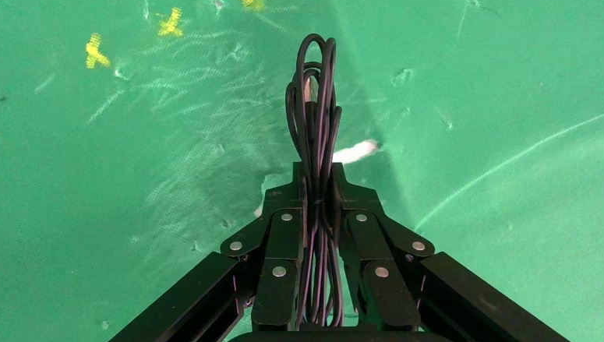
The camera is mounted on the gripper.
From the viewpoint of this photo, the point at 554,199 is 20.9 centimeters away.
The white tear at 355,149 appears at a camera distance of 19.6 centimeters.
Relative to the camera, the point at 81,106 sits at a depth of 17.9 centimeters.
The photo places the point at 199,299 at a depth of 7.9 centimeters.
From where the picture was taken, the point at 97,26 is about 18.1 centimeters away.
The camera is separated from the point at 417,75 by 20.1 centimeters.
